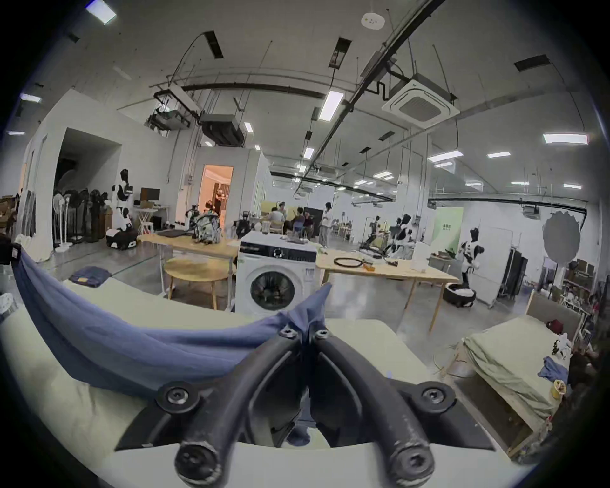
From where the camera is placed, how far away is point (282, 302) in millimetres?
1434

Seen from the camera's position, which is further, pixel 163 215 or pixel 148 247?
pixel 163 215

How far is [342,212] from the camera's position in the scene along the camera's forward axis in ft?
25.590

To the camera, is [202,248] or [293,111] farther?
[293,111]

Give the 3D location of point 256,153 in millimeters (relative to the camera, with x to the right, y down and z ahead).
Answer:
(-1687, -3168, 5708)

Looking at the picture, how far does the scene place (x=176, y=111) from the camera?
3.305 m

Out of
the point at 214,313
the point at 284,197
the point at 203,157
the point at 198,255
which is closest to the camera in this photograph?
the point at 214,313

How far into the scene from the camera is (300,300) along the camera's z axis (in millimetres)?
1415

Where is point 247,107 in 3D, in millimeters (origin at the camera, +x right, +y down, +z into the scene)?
(-2296, -5497, 5712)

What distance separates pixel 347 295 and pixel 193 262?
231.4 cm

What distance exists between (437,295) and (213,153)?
7.886 metres

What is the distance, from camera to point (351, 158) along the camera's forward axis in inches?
325.20

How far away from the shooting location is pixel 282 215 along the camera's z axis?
614.4 centimetres

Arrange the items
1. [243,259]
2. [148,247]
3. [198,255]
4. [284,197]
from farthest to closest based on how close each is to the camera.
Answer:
[284,197]
[148,247]
[198,255]
[243,259]

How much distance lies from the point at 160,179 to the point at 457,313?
843.6 centimetres

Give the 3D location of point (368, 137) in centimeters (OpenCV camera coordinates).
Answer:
(291.3, -490.1, 708.1)

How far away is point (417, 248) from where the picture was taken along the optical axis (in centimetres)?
172.0

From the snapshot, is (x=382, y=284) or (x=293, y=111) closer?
(x=382, y=284)

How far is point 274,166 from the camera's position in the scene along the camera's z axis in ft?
26.932

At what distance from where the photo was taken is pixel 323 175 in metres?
8.166

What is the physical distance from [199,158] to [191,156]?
1.270 ft

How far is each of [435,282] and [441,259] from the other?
2.655 meters

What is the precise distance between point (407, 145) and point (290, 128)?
5.162 meters
